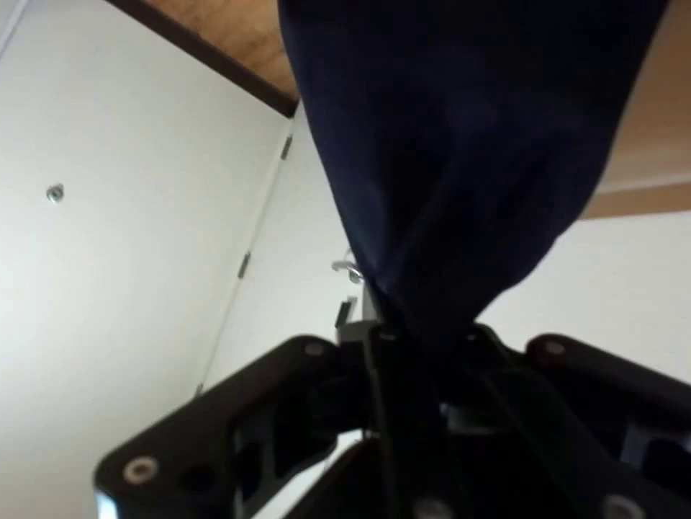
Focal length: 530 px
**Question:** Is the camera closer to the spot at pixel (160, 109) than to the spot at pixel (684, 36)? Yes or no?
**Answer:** no

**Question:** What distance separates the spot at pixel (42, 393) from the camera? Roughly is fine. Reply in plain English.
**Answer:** The estimated depth of the spot at pixel (42, 393) from the camera is 77 in.

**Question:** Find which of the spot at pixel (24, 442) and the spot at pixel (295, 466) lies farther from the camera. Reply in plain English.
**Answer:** Of the spot at pixel (24, 442) and the spot at pixel (295, 466), the one sitting further away is the spot at pixel (24, 442).

